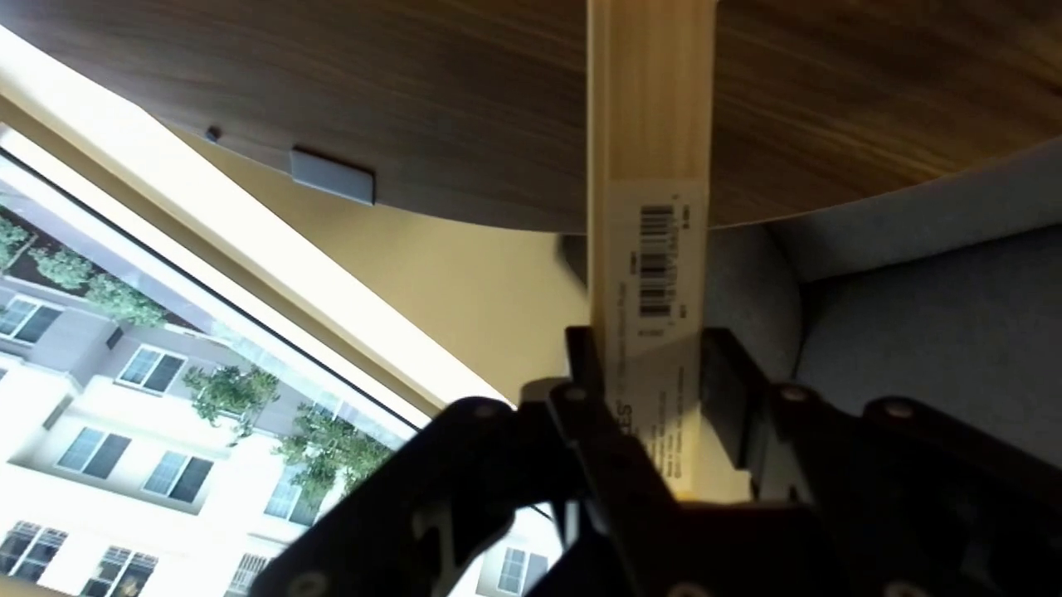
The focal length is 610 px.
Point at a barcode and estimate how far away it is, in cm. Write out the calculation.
Location: (658, 214)
Opposite edges: (656, 317), (658, 206)
Span in the image = sqrt((658 - 656)**2 + (317 - 206)**2) = 111 px
Real span ~ 2.9 cm
Depth = focal length * real span / span in the image = 610 * 2.9 / 111 = 15.9 cm
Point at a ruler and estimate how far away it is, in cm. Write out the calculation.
Location: (650, 36)
Opposite edges: (589, 255), (705, 247)
Span in the image = sqrt((705 - 589)**2 + (255 - 247)**2) = 116 px
Real span ~ 2.9 cm
Depth = focal length * real span / span in the image = 610 * 2.9 / 116 = 15.2 cm
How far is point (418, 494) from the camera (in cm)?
9.5
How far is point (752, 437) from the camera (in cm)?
13.2
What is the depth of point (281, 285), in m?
0.856
